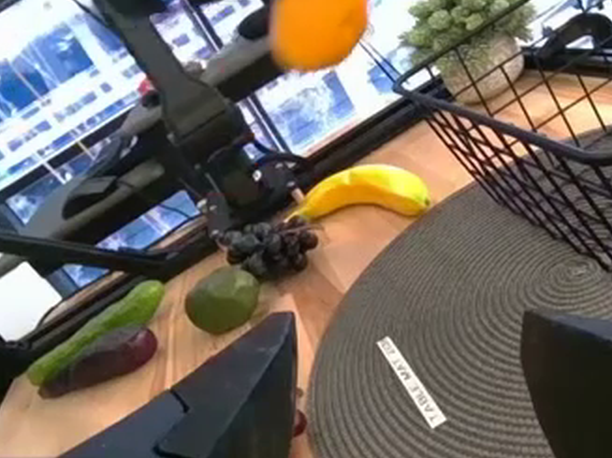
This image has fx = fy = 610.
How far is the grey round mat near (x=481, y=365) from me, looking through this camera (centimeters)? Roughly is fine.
34 centimeters
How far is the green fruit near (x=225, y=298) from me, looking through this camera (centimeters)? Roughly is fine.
54 centimeters
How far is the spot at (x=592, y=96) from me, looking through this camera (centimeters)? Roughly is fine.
55 centimeters
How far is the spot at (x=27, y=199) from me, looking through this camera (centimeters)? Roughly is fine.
327 centimeters
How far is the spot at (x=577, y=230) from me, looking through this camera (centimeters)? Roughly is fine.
39 centimeters
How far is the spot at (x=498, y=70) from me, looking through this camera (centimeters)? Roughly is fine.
66 centimeters
